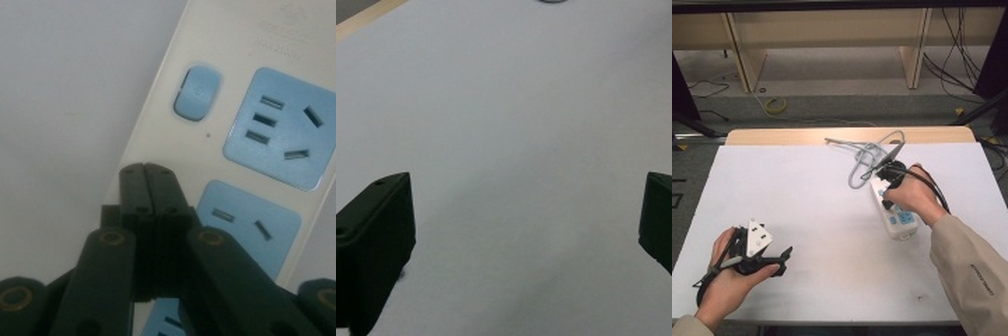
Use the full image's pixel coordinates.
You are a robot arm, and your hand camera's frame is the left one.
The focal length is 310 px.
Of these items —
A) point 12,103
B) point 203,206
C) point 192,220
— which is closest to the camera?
point 192,220

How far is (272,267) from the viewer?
0.11 meters

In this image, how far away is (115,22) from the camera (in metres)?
0.14

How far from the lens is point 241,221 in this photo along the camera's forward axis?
111 mm

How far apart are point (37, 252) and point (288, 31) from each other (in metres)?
0.14

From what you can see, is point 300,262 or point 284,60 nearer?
point 284,60

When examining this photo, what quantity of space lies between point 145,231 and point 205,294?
20 mm

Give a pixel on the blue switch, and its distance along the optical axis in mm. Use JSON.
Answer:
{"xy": [198, 91], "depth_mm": 109}

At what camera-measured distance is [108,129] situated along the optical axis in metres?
0.14

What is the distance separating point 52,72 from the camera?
0.14 m

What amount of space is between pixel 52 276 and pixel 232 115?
10.6 centimetres

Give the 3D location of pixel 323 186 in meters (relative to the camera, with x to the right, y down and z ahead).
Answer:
(0.052, 0.006, 0.113)

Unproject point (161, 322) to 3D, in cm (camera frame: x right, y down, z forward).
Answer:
(-0.3, 5.5, 11.0)

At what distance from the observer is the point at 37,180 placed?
13.5 centimetres

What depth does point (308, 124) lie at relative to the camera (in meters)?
0.11

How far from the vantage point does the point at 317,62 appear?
112mm

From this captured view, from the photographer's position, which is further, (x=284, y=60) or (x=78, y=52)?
(x=78, y=52)
